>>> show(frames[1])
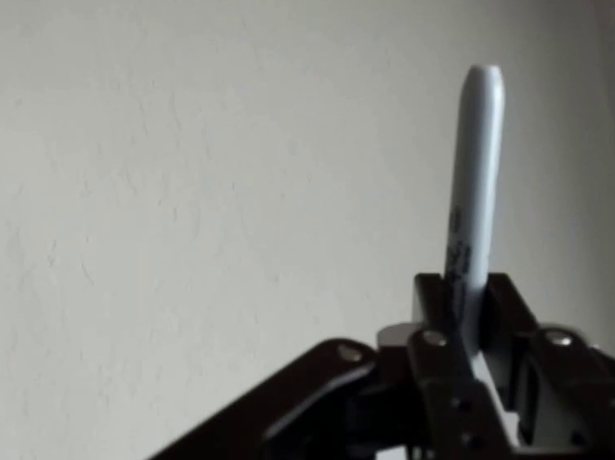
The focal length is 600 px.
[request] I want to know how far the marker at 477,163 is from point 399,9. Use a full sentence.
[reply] Measured point to point, the marker at 477,163 and point 399,9 are 41.0cm apart.
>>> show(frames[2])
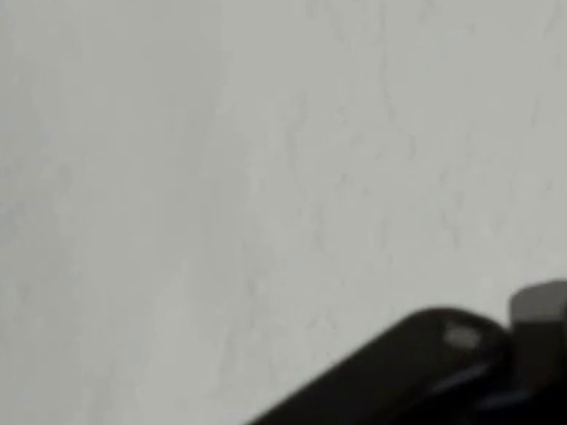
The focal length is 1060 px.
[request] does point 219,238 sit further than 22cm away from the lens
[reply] Yep
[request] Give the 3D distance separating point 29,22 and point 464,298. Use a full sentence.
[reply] The direct distance between point 29,22 and point 464,298 works out to 15.8cm.
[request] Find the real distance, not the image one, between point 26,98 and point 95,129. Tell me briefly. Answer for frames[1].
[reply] Between point 26,98 and point 95,129, the distance is 4.1cm.
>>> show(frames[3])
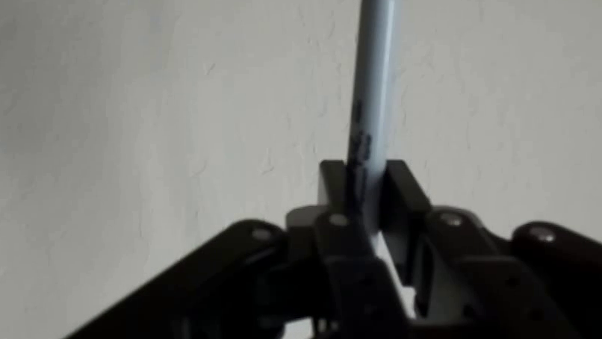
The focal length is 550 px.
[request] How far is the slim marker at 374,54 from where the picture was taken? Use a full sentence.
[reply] Measured from the camera, the slim marker at 374,54 is 14.5cm away.
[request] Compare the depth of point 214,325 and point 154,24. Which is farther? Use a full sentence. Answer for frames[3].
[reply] Depth comparison of point 214,325 and point 154,24: the farther is point 154,24.
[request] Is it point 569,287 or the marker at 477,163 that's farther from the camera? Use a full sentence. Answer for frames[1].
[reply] When point 569,287 and the marker at 477,163 are compared by camera distance, the farther is point 569,287.
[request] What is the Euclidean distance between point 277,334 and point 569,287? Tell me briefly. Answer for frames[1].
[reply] The real-world distance between point 277,334 and point 569,287 is approximately 32.6cm.
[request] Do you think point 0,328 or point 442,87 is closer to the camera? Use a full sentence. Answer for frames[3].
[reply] In the comparison between point 0,328 and point 442,87, the closer to the camera is point 0,328.
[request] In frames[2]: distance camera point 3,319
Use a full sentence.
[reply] Relative to the camera, point 3,319 sits at a depth of 33.2cm.
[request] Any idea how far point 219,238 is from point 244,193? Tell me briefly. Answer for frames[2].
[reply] The estimated distance from point 244,193 to point 219,238 is 1.6cm.
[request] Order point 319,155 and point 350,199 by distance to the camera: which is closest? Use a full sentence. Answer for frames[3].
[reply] In the depth comparison of point 319,155 and point 350,199, the closer one is point 350,199.
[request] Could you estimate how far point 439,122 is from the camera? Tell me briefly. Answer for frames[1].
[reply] The camera sees point 439,122 at a depth of 52.6cm.
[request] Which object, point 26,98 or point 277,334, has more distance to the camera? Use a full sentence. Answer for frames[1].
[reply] Between point 26,98 and point 277,334, the more distant from the lens is point 277,334.
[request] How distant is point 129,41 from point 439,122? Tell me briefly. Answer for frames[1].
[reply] The distance from point 439,122 to point 129,41 is 26.3cm.
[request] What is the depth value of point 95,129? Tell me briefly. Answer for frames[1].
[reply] In camera coordinates, point 95,129 has a depth of 39.0cm.
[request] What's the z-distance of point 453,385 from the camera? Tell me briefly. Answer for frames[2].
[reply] The estimated depth of point 453,385 from the camera is 11.2cm.
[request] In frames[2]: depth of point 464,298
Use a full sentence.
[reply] Relative to the camera, point 464,298 sits at a depth of 34.9cm.
